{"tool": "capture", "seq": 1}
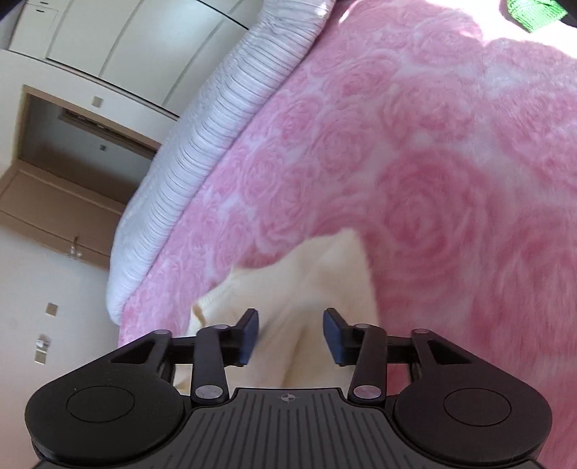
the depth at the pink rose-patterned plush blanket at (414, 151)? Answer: About 23 cm.
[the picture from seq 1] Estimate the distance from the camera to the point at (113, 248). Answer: About 106 cm.
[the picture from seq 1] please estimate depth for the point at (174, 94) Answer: About 172 cm.
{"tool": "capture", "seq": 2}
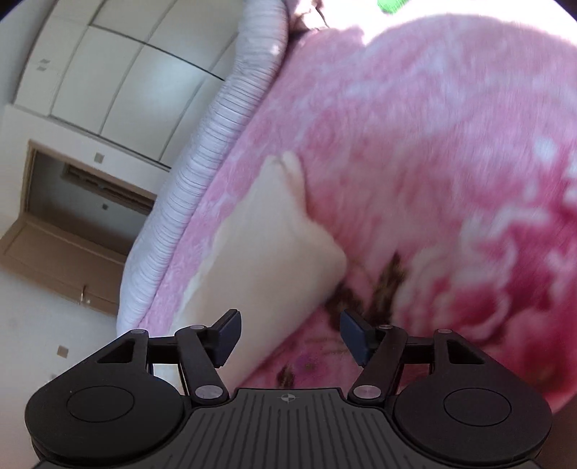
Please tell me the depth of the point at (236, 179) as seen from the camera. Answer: About 63 cm.
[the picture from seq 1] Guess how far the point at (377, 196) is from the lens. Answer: About 25 cm.
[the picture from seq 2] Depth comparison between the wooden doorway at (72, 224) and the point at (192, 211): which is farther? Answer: The wooden doorway at (72, 224).
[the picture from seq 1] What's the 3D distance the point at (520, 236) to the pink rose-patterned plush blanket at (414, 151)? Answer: About 13 cm.
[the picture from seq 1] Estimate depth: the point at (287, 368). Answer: About 25 cm.
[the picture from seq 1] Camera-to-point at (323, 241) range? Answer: About 28 cm.
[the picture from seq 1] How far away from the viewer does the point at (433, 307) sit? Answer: About 17 cm.
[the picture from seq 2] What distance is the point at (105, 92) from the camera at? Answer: About 158 cm.
